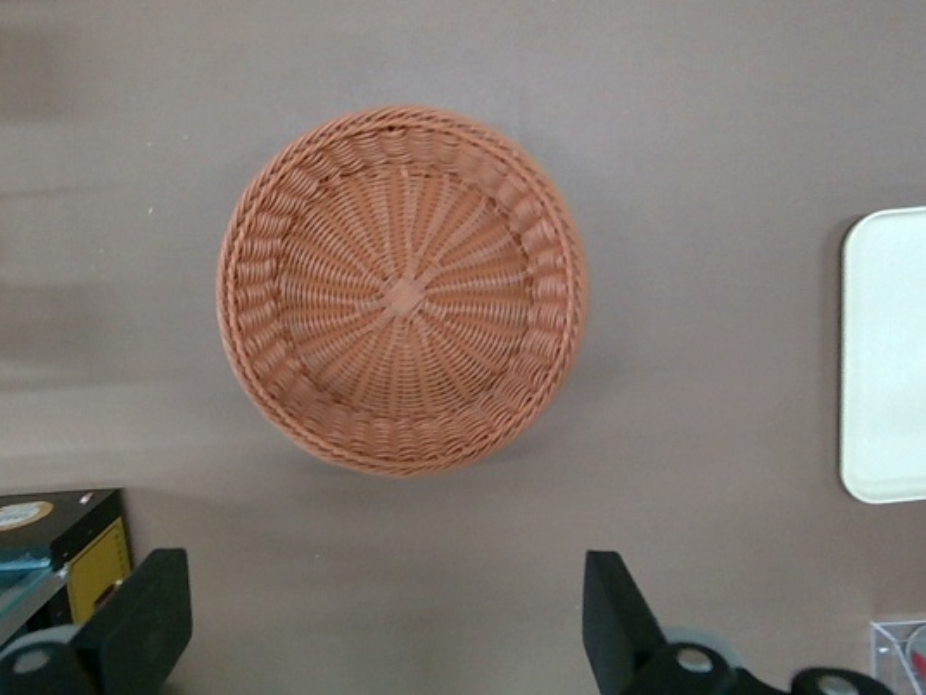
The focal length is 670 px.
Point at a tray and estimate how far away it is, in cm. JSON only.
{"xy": [919, 355], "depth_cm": 59.6}
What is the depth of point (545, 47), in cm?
55.2
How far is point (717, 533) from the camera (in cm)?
62.6
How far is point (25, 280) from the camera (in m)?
0.583
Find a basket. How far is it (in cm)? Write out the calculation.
Location: (273, 337)
Edge pixels: (272, 161), (531, 420)
Size in pixels = √((531 - 272)² + (420 - 161)²) = 366 px
Real size ≈ 28.8 cm
Depth = focal length × real size / size in pixels = 670 × 28.8 / 366 = 52.7 cm
